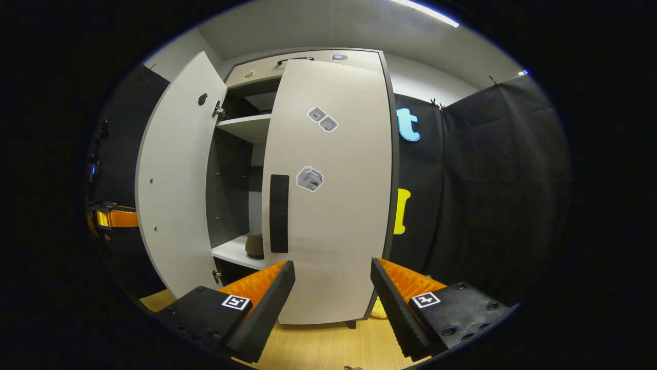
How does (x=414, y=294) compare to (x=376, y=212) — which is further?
(x=376, y=212)

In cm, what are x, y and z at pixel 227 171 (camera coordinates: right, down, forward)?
(-36.1, -7.1, 49.2)

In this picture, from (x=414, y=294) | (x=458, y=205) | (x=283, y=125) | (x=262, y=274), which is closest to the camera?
(x=414, y=294)

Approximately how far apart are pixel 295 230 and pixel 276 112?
29.8 cm

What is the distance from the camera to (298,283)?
33.1 centimetres

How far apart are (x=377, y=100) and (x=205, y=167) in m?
0.498

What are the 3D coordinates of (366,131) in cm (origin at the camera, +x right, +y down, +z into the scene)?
(7.8, -13.8, 32.2)

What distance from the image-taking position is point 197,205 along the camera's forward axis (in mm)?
339

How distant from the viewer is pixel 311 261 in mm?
327

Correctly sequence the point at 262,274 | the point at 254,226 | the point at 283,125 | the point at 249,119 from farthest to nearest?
1. the point at 254,226
2. the point at 249,119
3. the point at 283,125
4. the point at 262,274

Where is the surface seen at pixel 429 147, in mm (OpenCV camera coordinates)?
(673, -320, 919)

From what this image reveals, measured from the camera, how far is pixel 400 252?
967 millimetres

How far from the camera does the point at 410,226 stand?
0.955 meters

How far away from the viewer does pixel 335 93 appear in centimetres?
31.9

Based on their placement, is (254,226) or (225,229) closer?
(225,229)

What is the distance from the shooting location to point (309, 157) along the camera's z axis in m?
0.320

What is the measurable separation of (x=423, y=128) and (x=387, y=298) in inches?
46.30

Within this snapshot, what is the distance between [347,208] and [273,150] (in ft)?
0.665

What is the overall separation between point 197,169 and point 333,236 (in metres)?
0.407

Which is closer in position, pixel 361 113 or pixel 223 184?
pixel 361 113

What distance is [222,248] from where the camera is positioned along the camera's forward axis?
0.424 m

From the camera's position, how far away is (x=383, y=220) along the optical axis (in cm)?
32.8

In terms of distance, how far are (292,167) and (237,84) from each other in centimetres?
40.9
